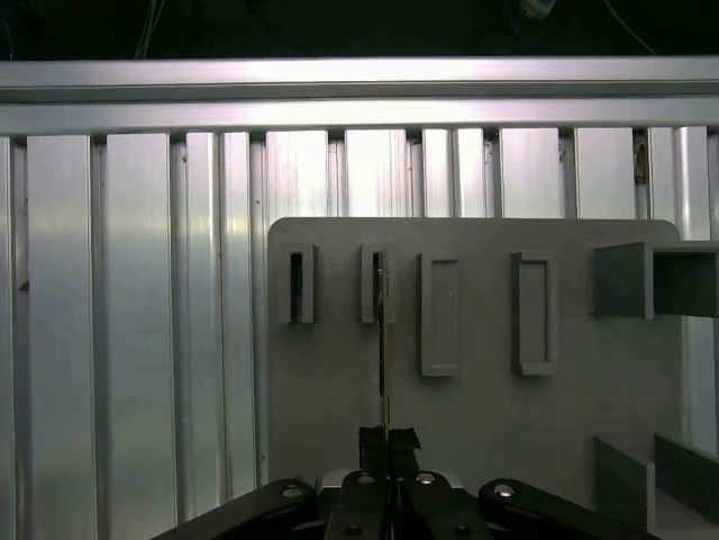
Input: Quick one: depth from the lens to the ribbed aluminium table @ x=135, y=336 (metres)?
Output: I'd say 0.222 metres.
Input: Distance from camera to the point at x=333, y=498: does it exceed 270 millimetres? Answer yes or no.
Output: no
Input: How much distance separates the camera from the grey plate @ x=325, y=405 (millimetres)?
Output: Somewhere near 216 millimetres.
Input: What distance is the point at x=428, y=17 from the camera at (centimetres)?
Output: Depth: 107.2 centimetres.
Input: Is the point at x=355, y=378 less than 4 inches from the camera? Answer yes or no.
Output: no
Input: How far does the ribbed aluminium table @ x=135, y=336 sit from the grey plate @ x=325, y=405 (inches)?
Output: They're about 4.0 inches apart.
